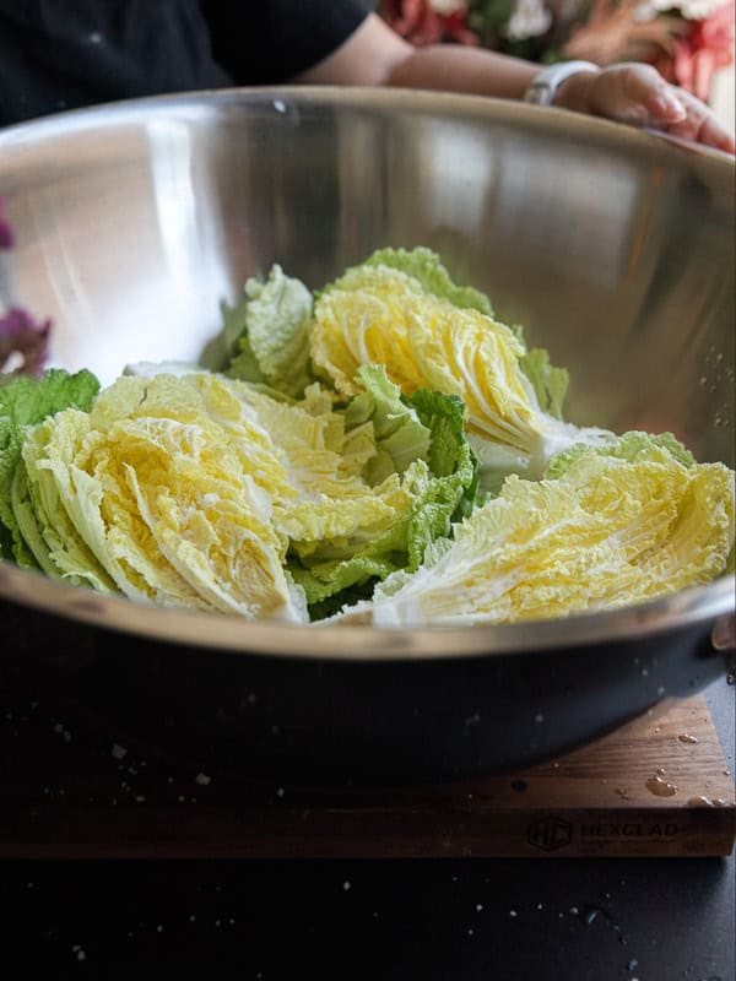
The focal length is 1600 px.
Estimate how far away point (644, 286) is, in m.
1.063
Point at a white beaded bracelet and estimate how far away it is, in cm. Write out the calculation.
Position in the image: (553, 81)
Endpoints: (524, 99), (591, 61)
Size in the image = √((591 - 524)² + (99 - 61)²) = 77 px
Physical size ≈ 5.5 cm
Distance = focal length × physical size / size in the image = 1600 × 5.5 / 77 = 114.3 cm
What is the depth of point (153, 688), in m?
0.734
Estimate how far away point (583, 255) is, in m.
1.082
